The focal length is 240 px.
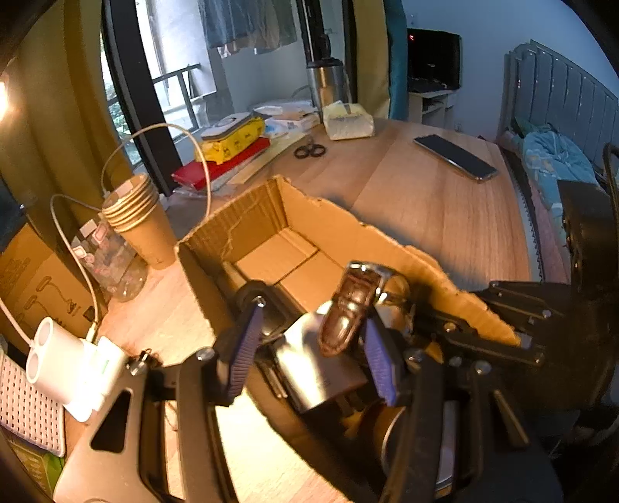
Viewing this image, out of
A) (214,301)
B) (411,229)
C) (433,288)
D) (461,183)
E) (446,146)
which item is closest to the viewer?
(433,288)

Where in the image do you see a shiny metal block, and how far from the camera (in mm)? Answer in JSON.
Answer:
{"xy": [313, 367], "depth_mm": 135}

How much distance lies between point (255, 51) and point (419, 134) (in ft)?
5.457

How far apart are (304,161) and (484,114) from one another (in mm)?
2085

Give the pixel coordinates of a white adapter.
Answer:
(65, 360)

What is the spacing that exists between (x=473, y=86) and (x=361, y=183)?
6.656ft

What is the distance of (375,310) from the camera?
0.109 m

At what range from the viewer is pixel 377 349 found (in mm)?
88

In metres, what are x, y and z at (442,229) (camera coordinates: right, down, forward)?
(0.160, -0.025, 0.249)

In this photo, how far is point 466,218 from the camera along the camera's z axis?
0.255 metres

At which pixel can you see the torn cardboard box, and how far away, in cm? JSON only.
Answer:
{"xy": [270, 231], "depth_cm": 26.5}

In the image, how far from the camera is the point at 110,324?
21.9 cm

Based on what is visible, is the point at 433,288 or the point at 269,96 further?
the point at 269,96

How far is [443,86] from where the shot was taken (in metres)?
1.062

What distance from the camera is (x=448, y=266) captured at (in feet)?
0.699

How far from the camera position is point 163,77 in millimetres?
1365

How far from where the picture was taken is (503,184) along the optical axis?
291 millimetres

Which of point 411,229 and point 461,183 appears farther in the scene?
point 461,183

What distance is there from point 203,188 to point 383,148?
336 mm

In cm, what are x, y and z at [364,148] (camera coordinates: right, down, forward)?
(10.7, -19.1, 40.9)
